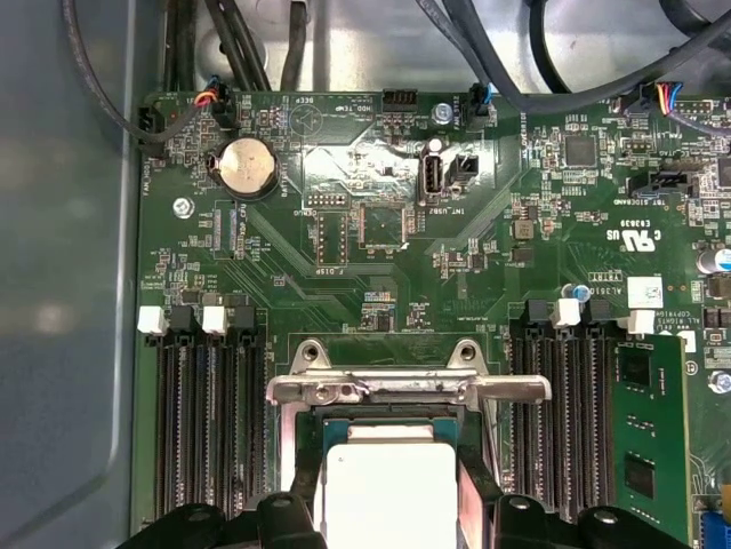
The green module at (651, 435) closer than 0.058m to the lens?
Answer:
No.
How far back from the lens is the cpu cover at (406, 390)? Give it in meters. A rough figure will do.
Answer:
About 0.15m.
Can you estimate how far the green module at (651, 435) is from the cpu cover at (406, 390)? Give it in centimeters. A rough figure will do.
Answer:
Looks like 8cm.
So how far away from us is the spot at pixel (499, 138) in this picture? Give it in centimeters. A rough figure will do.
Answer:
Close to 17cm.
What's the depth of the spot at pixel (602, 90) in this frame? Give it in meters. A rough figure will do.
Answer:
I'd say 0.16m.
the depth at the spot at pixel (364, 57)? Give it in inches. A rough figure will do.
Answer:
7in or so.
